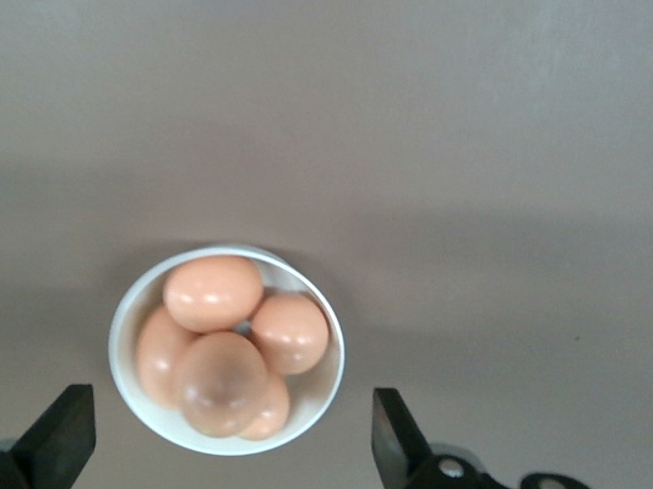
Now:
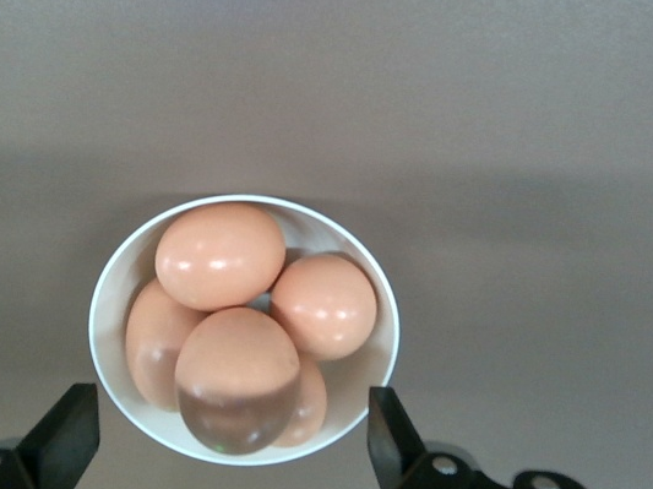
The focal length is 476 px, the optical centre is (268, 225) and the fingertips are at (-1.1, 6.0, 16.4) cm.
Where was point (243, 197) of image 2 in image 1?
[233, 251]
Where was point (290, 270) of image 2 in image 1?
[266, 304]
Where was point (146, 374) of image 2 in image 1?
[151, 378]
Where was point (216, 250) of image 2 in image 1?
[210, 288]
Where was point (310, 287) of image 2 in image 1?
[279, 319]
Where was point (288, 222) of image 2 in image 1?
[267, 268]
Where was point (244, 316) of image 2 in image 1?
[228, 339]
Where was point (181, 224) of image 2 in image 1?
[185, 268]
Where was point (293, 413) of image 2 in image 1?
[260, 414]
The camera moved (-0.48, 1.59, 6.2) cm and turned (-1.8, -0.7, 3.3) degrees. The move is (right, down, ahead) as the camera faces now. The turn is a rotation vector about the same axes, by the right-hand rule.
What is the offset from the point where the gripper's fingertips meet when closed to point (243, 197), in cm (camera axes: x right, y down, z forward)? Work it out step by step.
In image 1: (233, 251)
Lens distortion: small
With the camera's turn undone = (233, 251) rotated by (1.8, 0.7, -3.3) degrees = (240, 238)
Shift in y = 238 - 197 = 41 px
Pixels from centre = 238 - 225 = 13 px
Depth = (focal length * move down - pixels from centre * move ahead) / shift = (476 * 1.59 - 13 * 6.2) / 41 = (756.84 - 80.6) / 41 = 676.24 / 41 = 16.5 cm
Right of the camera = (x - centre x) * depth / focal length = (243 - 268) * 16.5 / 476 = -0.9 cm
Down from the camera = (y - centre y) * depth / focal length = (197 - 225) * 16.5 / 476 = -1.0 cm
From the fingertips = (right, down, depth) - fingertips = (-0.9, -1.0, 16.5) - (-1.1, 6.0, 16.4) = (0.2, -7.0, 0.1) cm
If I closed now, would that point be between the fingertips? no
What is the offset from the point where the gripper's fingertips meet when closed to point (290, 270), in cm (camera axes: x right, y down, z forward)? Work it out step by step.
In image 1: (266, 304)
Lens distortion: small
With the camera's turn undone = (266, 304) rotated by (1.8, 0.7, -3.3) degrees = (276, 289)
Shift in y = 289 - 270 = 19 px
Pixels from centre = 289 - 225 = 64 px
Depth = (focal length * move down - pixels from centre * move ahead) / shift = (476 * 1.59 - 64 * 6.2) / 19 = (756.84 - 396.8) / 19 = 360.04 / 19 = 18.9 cm
Right of the camera = (x - centre x) * depth / focal length = (290 - 268) * 18.9 / 476 = 0.9 cm
Down from the camera = (y - centre y) * depth / focal length = (270 - 225) * 18.9 / 476 = 1.8 cm
From the fingertips = (right, down, depth) - fingertips = (0.9, 1.8, 18.9) - (-1.1, 6.0, 16.4) = (2.0, -4.2, 2.5) cm
If I closed now, would that point be between the fingertips? no
